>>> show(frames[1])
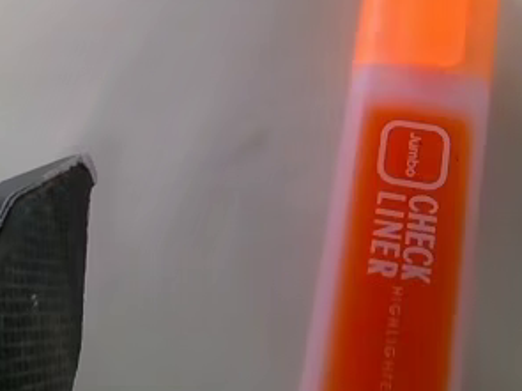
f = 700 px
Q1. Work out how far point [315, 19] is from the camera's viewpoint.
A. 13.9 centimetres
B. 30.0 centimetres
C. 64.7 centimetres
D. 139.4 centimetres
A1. A

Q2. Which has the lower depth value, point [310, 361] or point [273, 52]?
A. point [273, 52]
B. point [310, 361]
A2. B

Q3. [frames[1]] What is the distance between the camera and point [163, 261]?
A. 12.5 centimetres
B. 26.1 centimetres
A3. A

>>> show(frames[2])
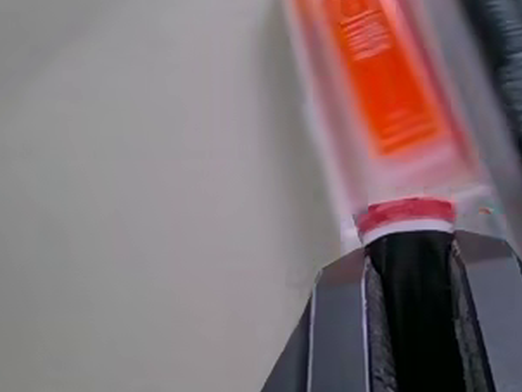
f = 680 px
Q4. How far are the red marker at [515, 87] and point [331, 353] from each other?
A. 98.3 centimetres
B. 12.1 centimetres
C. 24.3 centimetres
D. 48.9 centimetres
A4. B

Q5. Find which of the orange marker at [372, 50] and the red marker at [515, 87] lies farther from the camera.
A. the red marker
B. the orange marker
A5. B

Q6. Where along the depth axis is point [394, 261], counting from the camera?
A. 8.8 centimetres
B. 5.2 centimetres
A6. A

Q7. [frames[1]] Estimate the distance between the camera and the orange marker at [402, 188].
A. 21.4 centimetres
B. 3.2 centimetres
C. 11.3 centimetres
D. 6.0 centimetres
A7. C

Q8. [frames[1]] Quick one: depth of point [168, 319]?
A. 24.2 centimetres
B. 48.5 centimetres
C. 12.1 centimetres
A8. C

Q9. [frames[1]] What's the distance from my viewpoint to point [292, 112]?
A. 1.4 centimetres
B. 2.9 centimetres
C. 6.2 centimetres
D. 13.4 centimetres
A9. D

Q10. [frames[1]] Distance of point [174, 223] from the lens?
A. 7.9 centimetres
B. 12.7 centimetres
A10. B

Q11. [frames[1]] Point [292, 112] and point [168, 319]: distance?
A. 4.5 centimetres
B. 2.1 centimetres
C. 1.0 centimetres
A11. A

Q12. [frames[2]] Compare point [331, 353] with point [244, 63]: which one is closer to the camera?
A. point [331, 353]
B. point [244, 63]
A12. A

